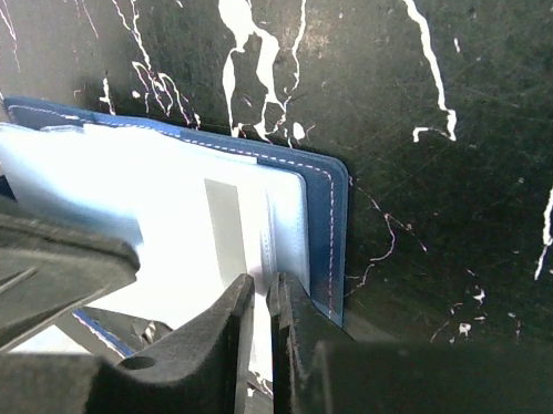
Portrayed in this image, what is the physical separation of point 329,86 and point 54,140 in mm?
109

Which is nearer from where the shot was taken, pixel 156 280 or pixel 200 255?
pixel 200 255

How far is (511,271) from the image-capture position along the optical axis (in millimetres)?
103

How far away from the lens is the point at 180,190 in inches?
6.10

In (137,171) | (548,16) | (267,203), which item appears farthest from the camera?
(137,171)

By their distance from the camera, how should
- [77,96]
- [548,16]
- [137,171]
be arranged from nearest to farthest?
[548,16]
[137,171]
[77,96]

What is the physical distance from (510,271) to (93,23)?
15.6 centimetres

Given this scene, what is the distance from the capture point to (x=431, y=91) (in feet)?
0.316

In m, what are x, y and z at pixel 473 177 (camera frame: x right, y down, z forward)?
(0.045, -0.007, 0.099)

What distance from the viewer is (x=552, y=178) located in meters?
0.089

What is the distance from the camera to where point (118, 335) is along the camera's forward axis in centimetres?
32.0

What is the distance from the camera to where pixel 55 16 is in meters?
0.171

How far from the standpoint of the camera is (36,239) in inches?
6.27

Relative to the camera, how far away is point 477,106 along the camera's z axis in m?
0.092

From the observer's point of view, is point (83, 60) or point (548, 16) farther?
point (83, 60)

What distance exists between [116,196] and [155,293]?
5.1 centimetres

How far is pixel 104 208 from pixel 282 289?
0.292 ft

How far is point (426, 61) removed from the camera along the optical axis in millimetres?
94

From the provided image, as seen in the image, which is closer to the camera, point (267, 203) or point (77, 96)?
point (267, 203)

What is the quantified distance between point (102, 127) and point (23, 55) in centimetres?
7.6

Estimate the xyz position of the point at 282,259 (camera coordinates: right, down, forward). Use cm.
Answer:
(0.2, 1.8, 14.6)

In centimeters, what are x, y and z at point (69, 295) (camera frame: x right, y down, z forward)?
(-8.1, 3.5, 17.0)
